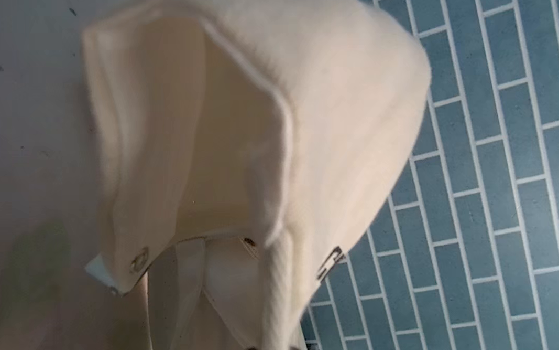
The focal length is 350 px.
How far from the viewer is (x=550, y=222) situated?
1.682 ft

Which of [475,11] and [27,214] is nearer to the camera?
[27,214]

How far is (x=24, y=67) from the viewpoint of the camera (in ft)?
0.49

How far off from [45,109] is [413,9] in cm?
47.0

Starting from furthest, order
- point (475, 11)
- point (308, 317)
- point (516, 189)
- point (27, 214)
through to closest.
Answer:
point (308, 317)
point (516, 189)
point (475, 11)
point (27, 214)

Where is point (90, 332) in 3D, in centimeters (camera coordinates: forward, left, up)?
(16.3, 8.7, -6.7)

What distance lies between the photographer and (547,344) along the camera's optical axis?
1.814 ft

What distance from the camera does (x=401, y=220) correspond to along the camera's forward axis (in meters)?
0.55

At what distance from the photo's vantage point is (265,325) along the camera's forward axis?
2.78 inches

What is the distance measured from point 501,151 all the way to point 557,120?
7.6cm

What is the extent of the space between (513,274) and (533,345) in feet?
0.36

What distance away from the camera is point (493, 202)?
51.9 cm

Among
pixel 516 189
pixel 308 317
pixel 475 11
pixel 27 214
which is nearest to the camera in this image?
pixel 27 214

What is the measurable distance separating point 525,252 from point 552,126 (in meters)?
0.17

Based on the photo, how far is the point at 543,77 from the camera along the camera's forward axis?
472mm

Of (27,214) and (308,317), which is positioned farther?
(308,317)

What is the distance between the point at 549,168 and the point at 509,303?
0.20 m

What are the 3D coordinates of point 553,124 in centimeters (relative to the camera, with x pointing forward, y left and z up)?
(48.3, -36.8, 6.5)

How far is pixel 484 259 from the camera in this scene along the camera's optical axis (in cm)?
54.0

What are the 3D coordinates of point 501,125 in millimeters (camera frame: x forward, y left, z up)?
(494, -305, 65)

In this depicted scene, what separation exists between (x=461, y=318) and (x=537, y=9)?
0.42 meters

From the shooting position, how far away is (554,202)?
506 millimetres
